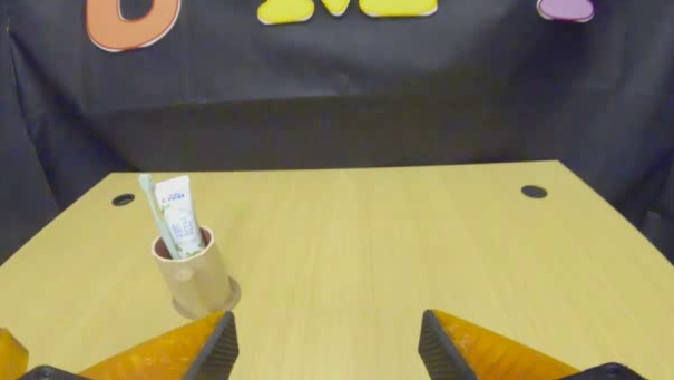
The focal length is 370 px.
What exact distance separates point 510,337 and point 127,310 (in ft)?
1.52

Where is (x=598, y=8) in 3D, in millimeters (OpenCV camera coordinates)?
(514, -383, 463)

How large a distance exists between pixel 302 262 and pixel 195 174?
0.38 m

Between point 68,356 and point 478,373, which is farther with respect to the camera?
point 68,356

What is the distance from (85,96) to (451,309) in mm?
850

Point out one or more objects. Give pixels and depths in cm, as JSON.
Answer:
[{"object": "cup", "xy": [194, 280], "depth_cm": 35.1}]

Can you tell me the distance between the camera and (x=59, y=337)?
1.057 feet

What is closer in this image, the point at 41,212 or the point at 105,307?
the point at 105,307

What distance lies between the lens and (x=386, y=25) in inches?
22.32

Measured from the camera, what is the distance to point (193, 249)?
35.9 centimetres

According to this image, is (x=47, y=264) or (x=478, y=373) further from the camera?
(x=47, y=264)

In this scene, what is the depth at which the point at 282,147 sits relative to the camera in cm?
70.9

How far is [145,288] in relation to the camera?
0.42 m

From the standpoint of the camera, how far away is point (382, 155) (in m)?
0.71

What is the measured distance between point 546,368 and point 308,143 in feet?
2.12

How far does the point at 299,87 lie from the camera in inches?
25.23

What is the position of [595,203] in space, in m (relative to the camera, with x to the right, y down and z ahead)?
(0.478, 0.037, 0.537)

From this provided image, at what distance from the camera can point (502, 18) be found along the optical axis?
1.721ft
